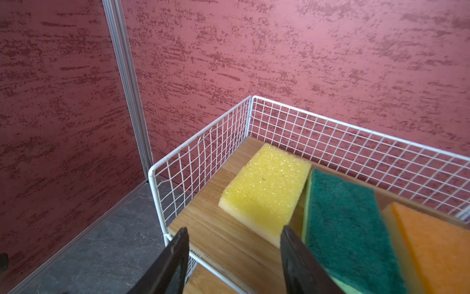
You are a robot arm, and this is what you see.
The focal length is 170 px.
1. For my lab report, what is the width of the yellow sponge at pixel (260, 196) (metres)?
0.067 m
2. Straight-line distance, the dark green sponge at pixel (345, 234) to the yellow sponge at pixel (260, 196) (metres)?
0.079 m
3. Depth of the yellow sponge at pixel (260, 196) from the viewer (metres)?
0.165 m
